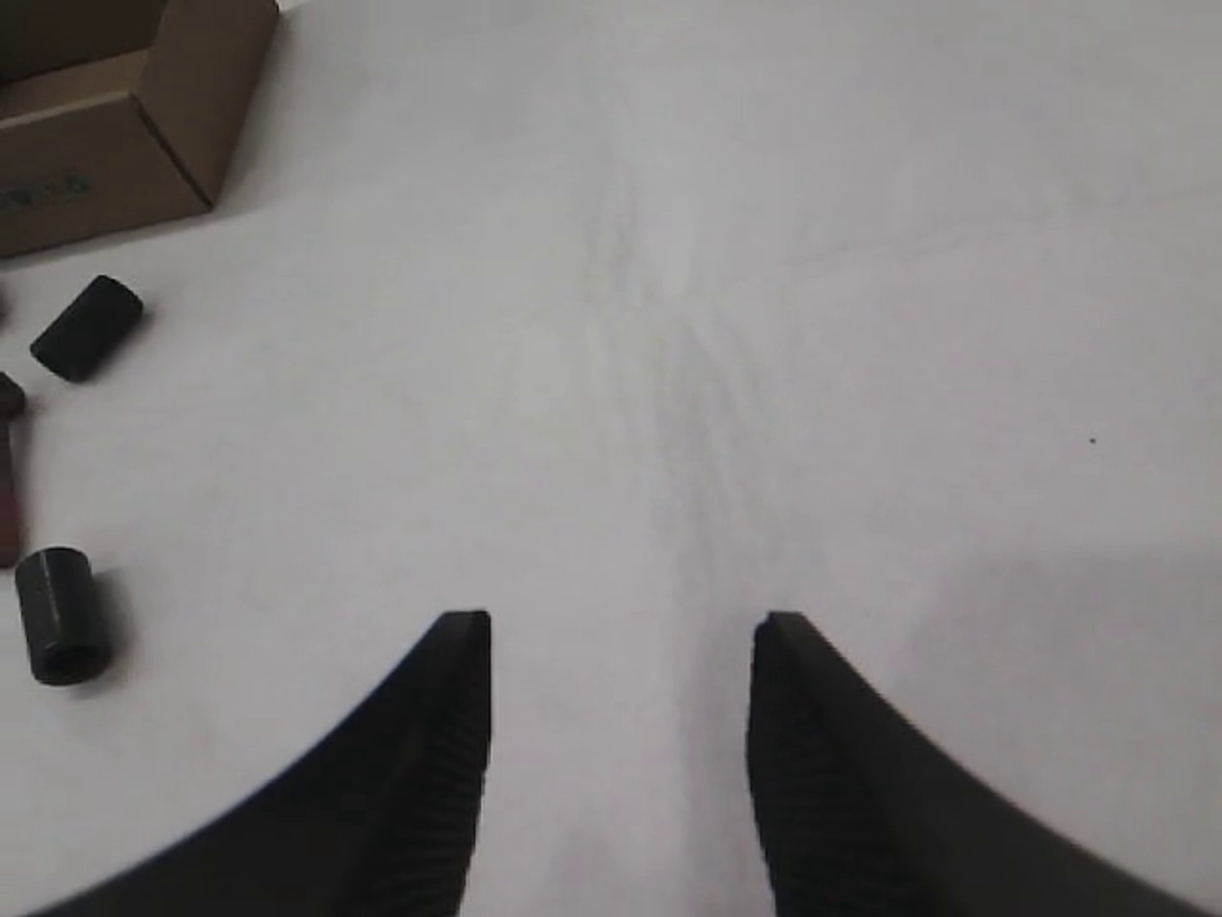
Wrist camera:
wondering how long the smooth black cylindrical sleeve near [62, 610] is
Answer in centimeters. Digits only. 3.6
What's the distance from my viewpoint to the smooth black cylindrical sleeve near [62, 610]? Answer in centimeters. Digits only. 23.6
Could you tell me how far apart the box near [125, 94] and the smooth black cylindrical sleeve near [62, 610] really are? Answer in centimeters. Digits only. 17.9
Quick one: depth of the box near [125, 94]? Answer in centimeters. Digits only. 31.7
